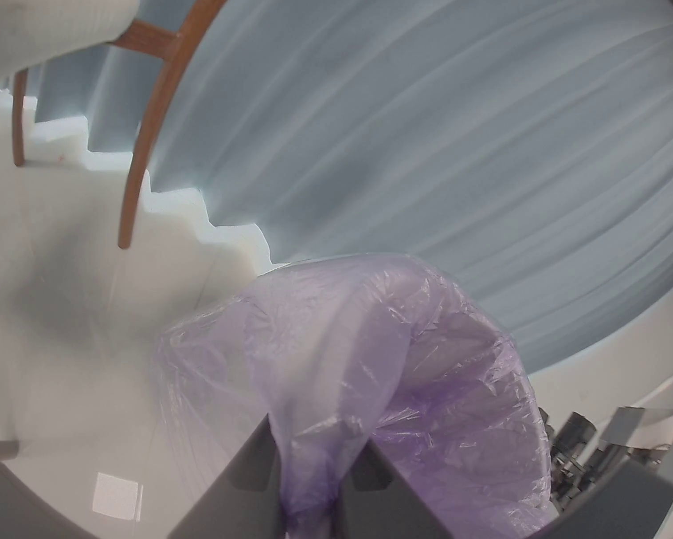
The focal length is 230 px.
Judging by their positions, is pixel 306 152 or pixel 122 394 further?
pixel 306 152

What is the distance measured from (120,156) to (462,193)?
0.85m

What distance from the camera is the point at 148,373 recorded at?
11.15 inches

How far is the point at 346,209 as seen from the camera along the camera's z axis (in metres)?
0.51

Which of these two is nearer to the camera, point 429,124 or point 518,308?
point 429,124

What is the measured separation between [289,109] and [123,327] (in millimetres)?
477

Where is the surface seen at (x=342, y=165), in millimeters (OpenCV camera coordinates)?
(16, -232, 494)

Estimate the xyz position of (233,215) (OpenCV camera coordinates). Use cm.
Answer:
(-25.7, -14.1, 54.1)

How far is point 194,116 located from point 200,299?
374mm

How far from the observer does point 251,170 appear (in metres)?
0.42

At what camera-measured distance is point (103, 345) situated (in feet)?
0.80

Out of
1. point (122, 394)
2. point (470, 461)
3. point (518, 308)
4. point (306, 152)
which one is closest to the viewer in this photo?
point (470, 461)

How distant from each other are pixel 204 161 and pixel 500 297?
3.407ft

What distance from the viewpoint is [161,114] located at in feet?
0.60

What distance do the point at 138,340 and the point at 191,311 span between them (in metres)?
0.12

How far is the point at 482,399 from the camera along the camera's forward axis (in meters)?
0.15

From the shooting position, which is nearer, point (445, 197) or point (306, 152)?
point (306, 152)

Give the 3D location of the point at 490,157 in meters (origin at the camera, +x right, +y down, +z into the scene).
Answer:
(0.380, -0.273, 0.483)

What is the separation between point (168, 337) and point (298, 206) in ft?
1.34

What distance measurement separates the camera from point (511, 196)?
47.4cm

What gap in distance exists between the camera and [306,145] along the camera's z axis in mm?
440

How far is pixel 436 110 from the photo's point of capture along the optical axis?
1.273ft

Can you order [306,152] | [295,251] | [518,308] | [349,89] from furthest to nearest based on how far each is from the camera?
[518,308] → [295,251] → [306,152] → [349,89]
